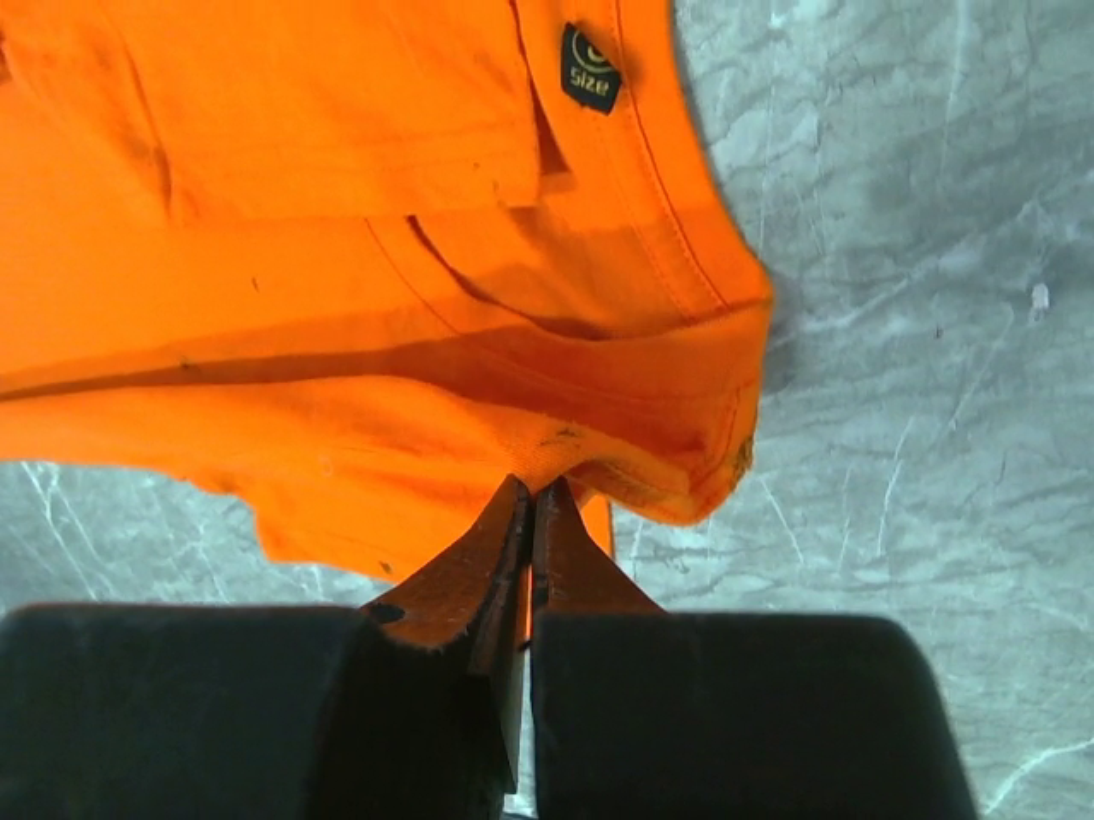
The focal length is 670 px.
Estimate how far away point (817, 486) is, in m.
0.198
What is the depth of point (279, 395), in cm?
25.4
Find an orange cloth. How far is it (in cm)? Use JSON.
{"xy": [335, 274], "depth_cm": 22.2}
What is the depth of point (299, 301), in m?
0.233
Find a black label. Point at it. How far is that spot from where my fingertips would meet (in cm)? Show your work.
Where the fingertips would meet: pixel (536, 489), depth ≈ 14.9 cm
Black label: pixel (590, 77), depth ≈ 15.2 cm
Ahead = object depth − fingertip depth = 15.2 − 14.9 = 0.3 cm
Right of the fingertips ≈ 1.2 cm
Down from the fingertips ≈ -9.3 cm
Distance = √(ahead² + right² + down²) = √(0.3² + 1.2² + (-9.3)²) = 9.4 cm
